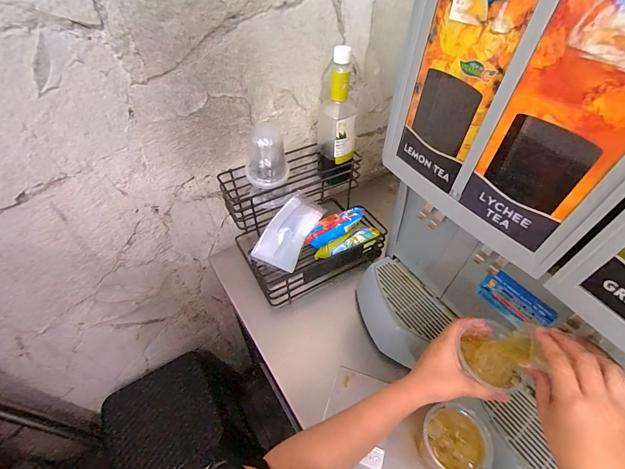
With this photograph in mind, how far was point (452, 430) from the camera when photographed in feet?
1.428

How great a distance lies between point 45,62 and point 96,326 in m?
0.564

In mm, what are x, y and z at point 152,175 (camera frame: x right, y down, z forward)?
(-303, -111, 593)

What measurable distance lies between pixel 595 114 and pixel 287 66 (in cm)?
50.2

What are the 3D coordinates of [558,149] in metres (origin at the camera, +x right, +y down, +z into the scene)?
(0.235, -0.081, 0.300)

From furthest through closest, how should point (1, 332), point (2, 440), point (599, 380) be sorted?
point (2, 440)
point (1, 332)
point (599, 380)

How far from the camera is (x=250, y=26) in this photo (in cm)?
52.2

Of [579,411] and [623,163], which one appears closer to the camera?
[623,163]

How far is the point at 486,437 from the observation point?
0.427 meters

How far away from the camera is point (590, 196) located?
9.96 inches

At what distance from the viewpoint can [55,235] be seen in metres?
0.556

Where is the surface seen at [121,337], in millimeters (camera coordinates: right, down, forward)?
(-490, 265, 801)

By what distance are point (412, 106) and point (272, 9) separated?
33.3 centimetres

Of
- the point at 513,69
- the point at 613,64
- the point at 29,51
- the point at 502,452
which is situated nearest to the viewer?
the point at 613,64

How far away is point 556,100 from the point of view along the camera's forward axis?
0.796 ft

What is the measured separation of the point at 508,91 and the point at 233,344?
3.560 feet

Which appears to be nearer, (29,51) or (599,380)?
(599,380)

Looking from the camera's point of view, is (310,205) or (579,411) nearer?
(579,411)

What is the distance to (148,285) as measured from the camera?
0.737 m

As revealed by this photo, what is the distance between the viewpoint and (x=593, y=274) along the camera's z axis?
275 mm

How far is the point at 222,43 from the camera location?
0.509m

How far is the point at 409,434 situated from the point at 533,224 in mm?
407

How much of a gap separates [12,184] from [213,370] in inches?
29.25
